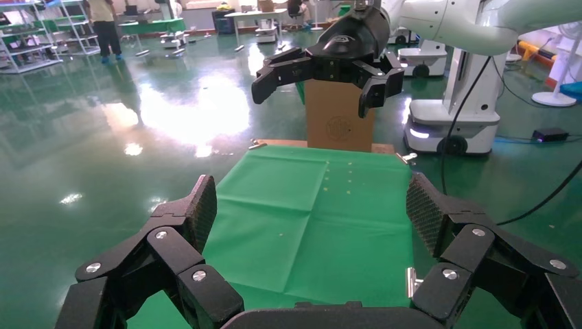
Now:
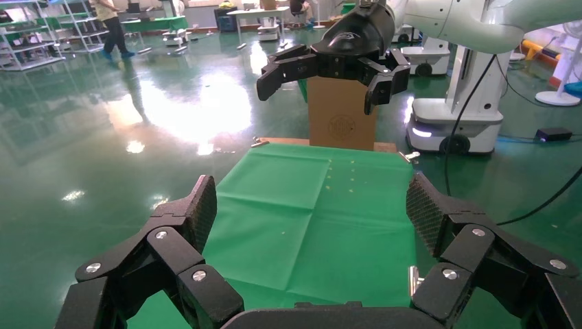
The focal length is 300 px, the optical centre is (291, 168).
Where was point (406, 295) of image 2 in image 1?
[404, 295]
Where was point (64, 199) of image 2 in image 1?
[62, 202]
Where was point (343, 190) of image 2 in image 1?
[341, 191]
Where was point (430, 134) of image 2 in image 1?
[428, 135]
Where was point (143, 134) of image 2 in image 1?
[141, 136]
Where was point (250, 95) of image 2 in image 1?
[248, 97]
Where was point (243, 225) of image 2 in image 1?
[241, 227]
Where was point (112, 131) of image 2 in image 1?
[110, 133]
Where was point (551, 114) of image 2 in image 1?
[547, 115]
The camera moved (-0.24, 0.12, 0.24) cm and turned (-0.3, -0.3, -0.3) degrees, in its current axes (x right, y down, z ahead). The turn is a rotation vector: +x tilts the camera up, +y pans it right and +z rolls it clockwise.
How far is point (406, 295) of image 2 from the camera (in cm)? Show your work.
Same point in image 1: (404, 295)
Lens distortion: small
Without the rotation = (404, 295) rotated by (0.3, 0.3, 0.3) degrees = (405, 294)
Disparity in x = 405 − 406 = -1 px, too small to triangulate
Depth by eye ≈ 60.8 cm
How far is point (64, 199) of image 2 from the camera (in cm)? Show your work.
Same point in image 1: (62, 202)
Lens distortion: small
Without the rotation = (62, 202) rotated by (0.3, 0.3, 0.3) degrees = (64, 199)
Disparity in x = 64 − 64 = 0 px, too small to triangulate
Depth by eye ≈ 208.6 cm
